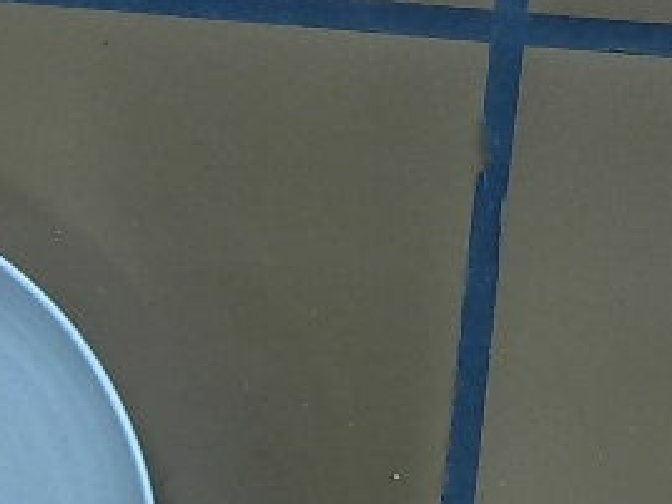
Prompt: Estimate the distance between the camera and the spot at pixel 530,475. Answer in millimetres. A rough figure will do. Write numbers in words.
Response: Three hundred fifty-five millimetres.

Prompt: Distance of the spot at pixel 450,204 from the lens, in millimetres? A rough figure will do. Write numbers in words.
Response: Three hundred fifty-nine millimetres.

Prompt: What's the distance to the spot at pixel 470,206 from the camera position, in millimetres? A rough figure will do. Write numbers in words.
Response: Three hundred fifty-eight millimetres.

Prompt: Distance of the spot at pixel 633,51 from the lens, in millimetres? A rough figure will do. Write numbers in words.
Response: Three hundred forty-nine millimetres.

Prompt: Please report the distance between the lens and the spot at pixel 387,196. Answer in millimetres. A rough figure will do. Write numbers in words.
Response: Three hundred sixty-three millimetres.

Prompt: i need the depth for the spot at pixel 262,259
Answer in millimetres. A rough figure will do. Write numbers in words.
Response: Three hundred seventy-one millimetres.

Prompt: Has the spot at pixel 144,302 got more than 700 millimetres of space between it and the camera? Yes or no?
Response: No.

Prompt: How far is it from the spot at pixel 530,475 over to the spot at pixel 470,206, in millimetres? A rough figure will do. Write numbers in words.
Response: Eighty-five millimetres.

